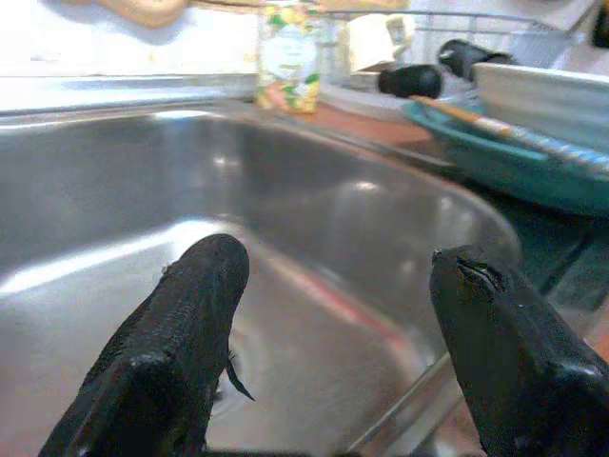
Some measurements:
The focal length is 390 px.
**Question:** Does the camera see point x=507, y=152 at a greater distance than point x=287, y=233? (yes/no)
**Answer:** no

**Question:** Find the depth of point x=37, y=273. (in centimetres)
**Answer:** about 36.7 cm

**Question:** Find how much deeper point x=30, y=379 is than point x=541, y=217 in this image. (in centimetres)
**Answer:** about 5.6 cm

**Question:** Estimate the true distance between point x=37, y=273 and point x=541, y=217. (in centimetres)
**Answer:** about 42.6 cm

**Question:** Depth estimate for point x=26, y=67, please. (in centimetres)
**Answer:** about 39.1 cm

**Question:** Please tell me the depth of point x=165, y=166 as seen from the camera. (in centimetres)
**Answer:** about 42.1 cm

